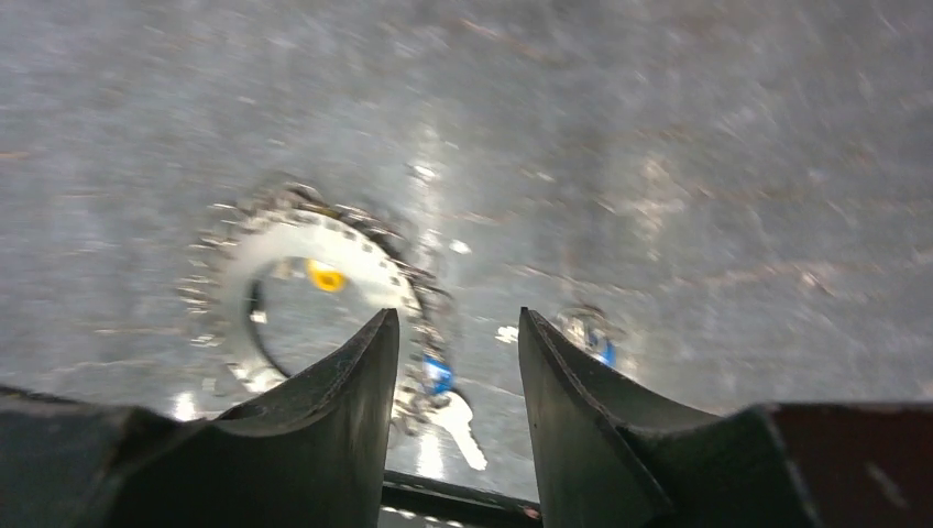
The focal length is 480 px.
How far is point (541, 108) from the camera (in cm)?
21.3
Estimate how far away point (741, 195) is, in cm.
20.3
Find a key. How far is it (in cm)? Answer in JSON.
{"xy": [451, 417], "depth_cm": 27.1}
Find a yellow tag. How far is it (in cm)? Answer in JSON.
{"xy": [328, 279], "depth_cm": 26.4}
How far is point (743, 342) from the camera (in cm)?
22.1
